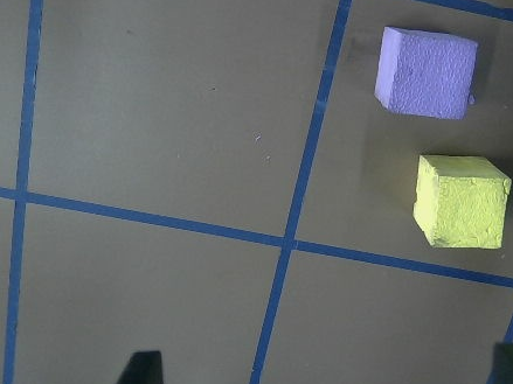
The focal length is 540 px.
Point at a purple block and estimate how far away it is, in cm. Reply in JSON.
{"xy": [424, 76], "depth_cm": 39.5}
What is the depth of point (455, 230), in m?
0.409
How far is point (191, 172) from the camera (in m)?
0.479
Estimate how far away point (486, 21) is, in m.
0.445
